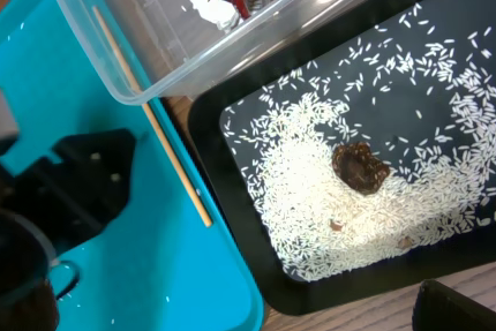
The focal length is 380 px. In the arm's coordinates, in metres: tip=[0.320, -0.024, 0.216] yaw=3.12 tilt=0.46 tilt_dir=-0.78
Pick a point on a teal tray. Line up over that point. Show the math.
Teal tray: at (163, 303)
Where the gripper would land: (328, 176)
Error right in the image ~ -0.155 m
Error up in the image ~ -0.138 m
Image right, in the arm's axes = (cos(yaw), sin(yaw)) = (cos(3.12), sin(3.12)) = (-1.000, 0.022)
Image up, in the arm's axes = (-sin(yaw), cos(yaw)) = (-0.022, -1.000)
Move = error right * image right + error up * image up = -0.155 * (-1.000, 0.022) + (-0.138) * (-0.022, -1.000) = (0.158, 0.135) m
New position = tip + move = (0.320, -0.024) + (0.158, 0.135) = (0.478, 0.111) m
Distance to move = sqrt(0.158**2 + 0.135**2) = 0.208 m
Already lined up (within 0.02 m)? 0.208 >= 0.02, so no
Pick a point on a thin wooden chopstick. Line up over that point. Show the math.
Thin wooden chopstick: at (171, 157)
Where the gripper would land: (328, 176)
Error right in the image ~ -0.141 m
Error up in the image ~ 0.010 m
Image right, in the arm's axes = (cos(yaw), sin(yaw)) = (cos(3.12), sin(3.12)) = (-1.000, 0.022)
Image up, in the arm's axes = (-sin(yaw), cos(yaw)) = (-0.022, -1.000)
Move = error right * image right + error up * image up = -0.141 * (-1.000, 0.022) + 0.010 * (-0.022, -1.000) = (0.141, -0.013) m
New position = tip + move = (0.320, -0.024) + (0.141, -0.013) = (0.461, -0.037) m
Distance to move = sqrt(0.141**2 + (-0.013)**2) = 0.142 m
Already lined up (within 0.02 m)? 0.142 >= 0.02, so no
